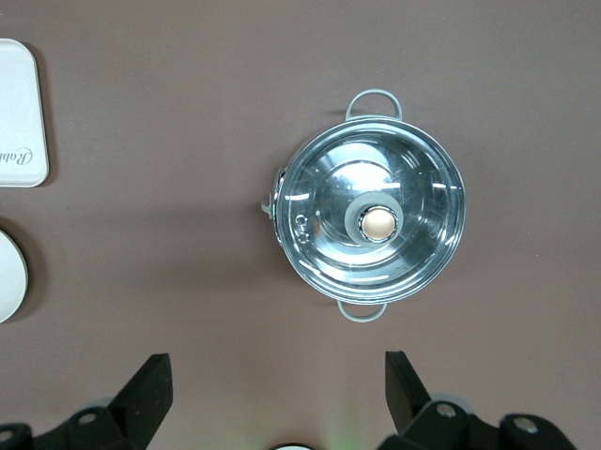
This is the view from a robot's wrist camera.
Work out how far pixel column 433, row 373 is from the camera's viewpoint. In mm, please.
653 mm.

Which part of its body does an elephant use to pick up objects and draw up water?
Its trunk

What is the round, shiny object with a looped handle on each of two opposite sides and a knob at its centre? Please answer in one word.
Pot

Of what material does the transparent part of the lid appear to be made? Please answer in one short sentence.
It appears to be made of clear glass.

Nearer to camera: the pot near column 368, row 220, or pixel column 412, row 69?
The pot near column 368, row 220.

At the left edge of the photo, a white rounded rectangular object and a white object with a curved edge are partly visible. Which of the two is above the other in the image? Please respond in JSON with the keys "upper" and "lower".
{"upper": "white rounded rectangular object", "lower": "white object with a curved edge"}

